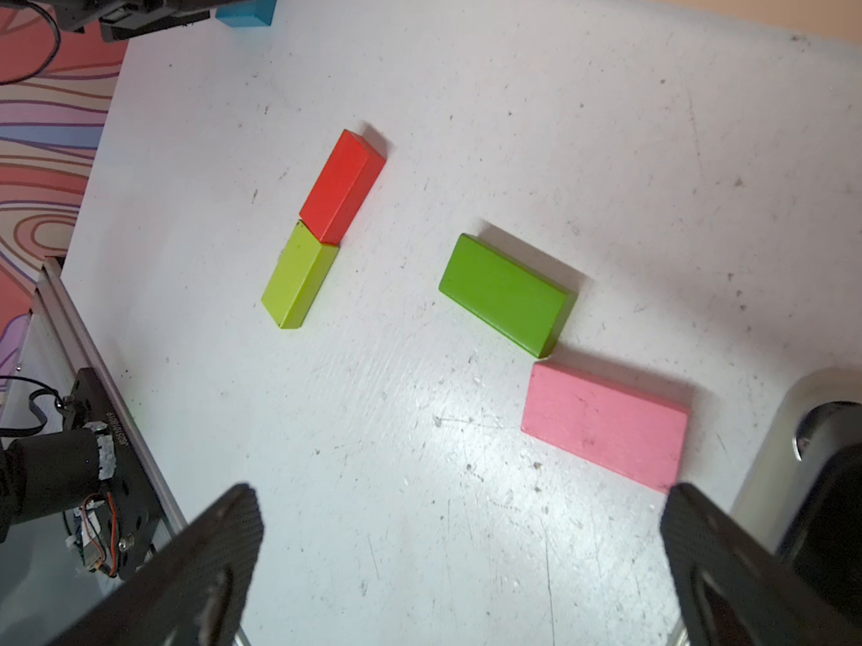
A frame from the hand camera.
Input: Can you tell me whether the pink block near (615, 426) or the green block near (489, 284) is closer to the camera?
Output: The pink block
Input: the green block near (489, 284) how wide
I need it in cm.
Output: 2.9 centimetres
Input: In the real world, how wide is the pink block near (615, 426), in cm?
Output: 3.0 centimetres
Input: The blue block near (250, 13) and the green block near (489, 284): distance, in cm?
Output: 28.2 centimetres
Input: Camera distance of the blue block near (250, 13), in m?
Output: 0.329 metres
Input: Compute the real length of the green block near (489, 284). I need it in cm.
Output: 6.1 centimetres
